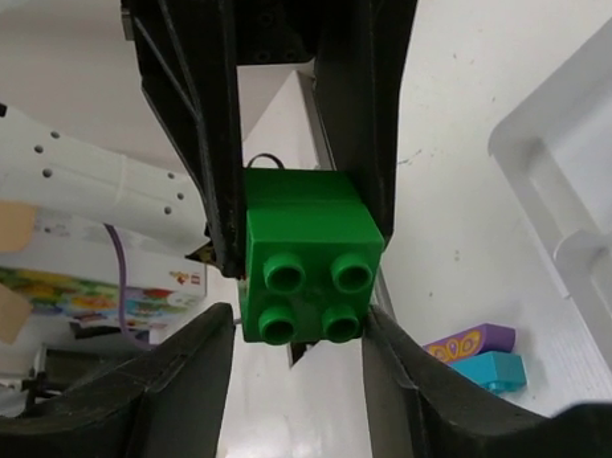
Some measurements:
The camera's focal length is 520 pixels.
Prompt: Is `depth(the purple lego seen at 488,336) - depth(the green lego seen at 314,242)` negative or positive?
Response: positive

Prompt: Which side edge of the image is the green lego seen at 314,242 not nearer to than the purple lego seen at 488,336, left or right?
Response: right

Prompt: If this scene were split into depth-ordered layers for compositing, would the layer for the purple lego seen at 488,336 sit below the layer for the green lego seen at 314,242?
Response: yes

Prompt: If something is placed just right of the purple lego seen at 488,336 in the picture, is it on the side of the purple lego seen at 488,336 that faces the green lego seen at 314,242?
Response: no

